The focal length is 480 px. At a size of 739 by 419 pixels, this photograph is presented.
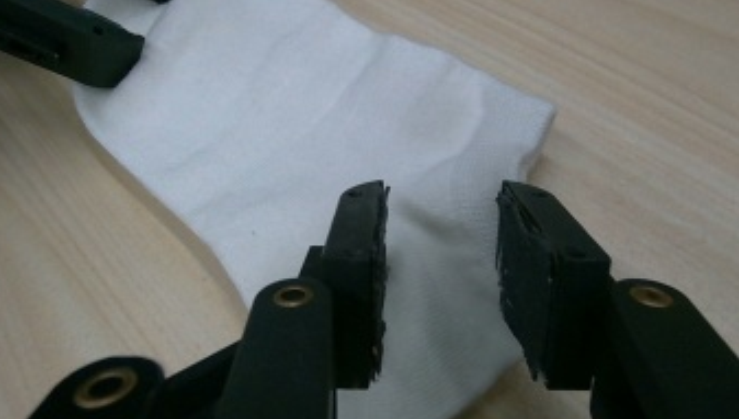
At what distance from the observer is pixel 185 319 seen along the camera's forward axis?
0.423 feet

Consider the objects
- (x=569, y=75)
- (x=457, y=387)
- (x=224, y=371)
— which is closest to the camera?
(x=224, y=371)

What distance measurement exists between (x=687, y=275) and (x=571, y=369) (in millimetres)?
60

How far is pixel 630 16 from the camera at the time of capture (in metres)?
0.143

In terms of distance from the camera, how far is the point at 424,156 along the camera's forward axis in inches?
4.42

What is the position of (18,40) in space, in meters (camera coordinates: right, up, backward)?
(-0.099, 0.048, -0.139)

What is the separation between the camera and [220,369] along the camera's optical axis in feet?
0.207

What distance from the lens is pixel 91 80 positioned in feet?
0.503

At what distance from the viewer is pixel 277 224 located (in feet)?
0.369

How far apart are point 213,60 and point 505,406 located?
13.1cm

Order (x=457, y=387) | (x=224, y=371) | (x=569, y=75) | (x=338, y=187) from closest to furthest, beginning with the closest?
(x=224, y=371) → (x=457, y=387) → (x=338, y=187) → (x=569, y=75)

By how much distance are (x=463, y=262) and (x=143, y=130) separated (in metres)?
0.110

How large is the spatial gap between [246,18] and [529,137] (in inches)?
4.19

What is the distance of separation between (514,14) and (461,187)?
0.276 ft

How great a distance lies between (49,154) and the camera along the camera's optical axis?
16.4cm

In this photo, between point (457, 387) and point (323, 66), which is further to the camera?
point (323, 66)

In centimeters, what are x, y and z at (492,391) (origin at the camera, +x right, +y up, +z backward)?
(2.4, -3.6, -9.3)

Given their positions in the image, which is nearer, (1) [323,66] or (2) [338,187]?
(2) [338,187]

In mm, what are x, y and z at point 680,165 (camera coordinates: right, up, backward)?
(82, 12, -120)

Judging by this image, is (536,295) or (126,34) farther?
(126,34)

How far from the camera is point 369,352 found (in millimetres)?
72

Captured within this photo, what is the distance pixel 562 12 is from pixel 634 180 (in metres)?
0.064

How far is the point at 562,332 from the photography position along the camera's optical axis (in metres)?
0.068
